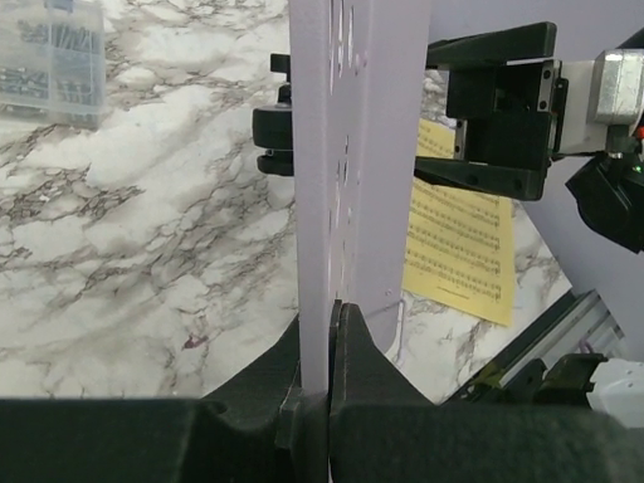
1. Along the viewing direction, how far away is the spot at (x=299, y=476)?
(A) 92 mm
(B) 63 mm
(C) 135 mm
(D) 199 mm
(B) 63 mm
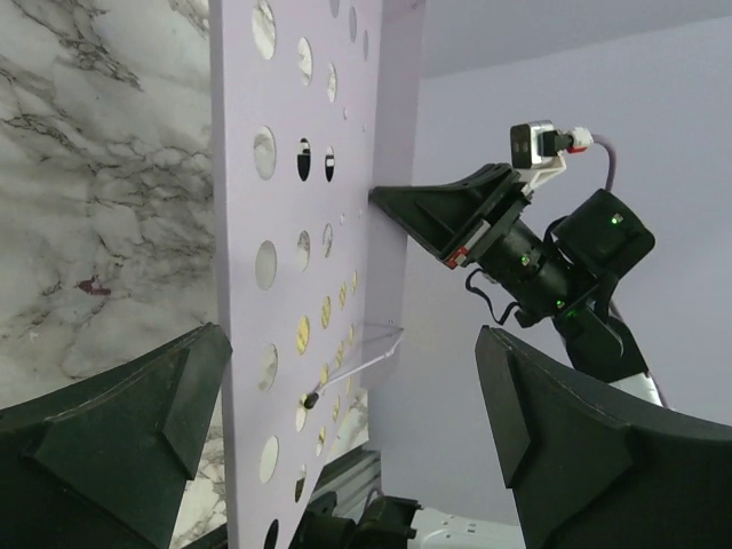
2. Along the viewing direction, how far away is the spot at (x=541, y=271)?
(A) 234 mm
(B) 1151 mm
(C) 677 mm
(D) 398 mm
(D) 398 mm
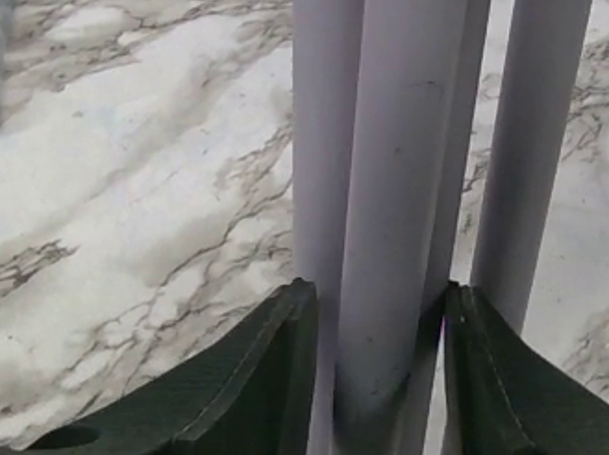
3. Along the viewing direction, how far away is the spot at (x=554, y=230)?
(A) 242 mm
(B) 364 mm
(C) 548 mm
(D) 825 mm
(B) 364 mm
